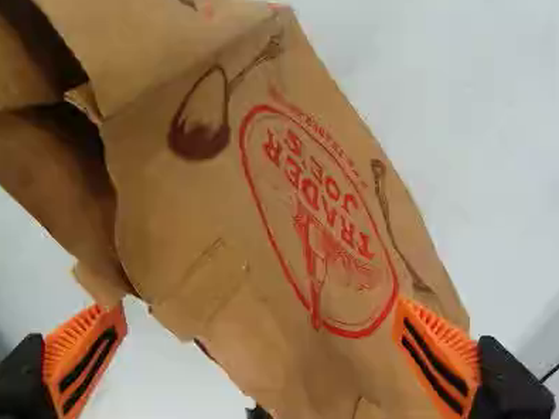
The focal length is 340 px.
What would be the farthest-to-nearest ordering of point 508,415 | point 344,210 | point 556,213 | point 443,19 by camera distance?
1. point 556,213
2. point 443,19
3. point 344,210
4. point 508,415

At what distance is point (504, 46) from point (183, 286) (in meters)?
0.418

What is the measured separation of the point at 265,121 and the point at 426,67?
0.807ft

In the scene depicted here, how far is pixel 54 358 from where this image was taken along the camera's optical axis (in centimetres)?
11.8

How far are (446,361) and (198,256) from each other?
0.105 m

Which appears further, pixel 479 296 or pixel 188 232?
pixel 479 296

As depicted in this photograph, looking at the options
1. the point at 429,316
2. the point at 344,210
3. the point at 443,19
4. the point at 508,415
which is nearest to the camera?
the point at 508,415

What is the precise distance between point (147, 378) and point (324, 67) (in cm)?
48.0

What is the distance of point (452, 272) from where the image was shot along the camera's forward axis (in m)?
0.458

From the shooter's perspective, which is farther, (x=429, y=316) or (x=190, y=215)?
(x=429, y=316)

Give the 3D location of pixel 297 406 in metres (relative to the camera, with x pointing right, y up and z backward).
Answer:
(0.008, -0.085, -0.141)

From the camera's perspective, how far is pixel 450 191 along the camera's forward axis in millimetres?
424

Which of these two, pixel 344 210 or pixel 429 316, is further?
pixel 344 210

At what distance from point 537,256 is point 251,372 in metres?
0.473

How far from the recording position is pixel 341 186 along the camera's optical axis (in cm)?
28.9

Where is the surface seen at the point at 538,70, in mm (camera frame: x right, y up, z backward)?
(275, 148, -384)

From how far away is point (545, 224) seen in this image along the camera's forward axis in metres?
0.444

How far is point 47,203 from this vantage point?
0.099m

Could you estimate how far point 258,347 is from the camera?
0.136 meters

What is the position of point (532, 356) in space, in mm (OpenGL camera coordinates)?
(373, -217, -508)

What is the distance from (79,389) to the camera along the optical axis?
0.125 m

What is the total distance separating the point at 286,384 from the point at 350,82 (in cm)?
32.4

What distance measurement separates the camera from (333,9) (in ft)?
1.159
